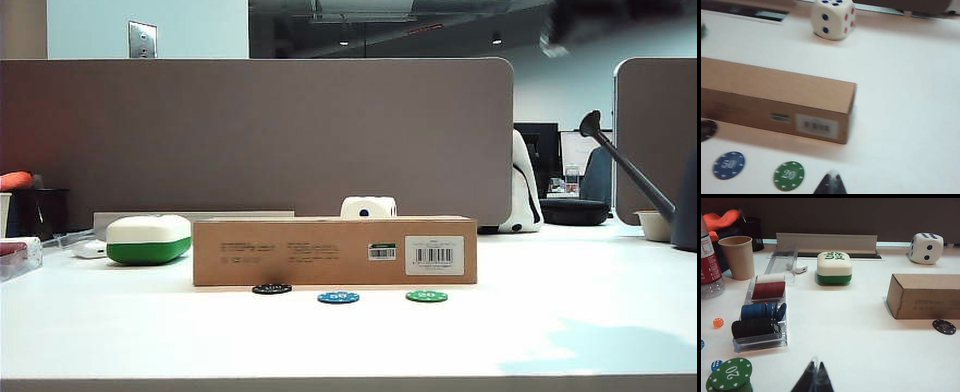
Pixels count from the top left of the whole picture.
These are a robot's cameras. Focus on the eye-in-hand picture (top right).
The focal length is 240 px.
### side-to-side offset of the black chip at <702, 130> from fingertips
It's 21.6 centimeters to the left.

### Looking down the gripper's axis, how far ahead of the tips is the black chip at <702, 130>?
That'd be 19.1 centimeters.

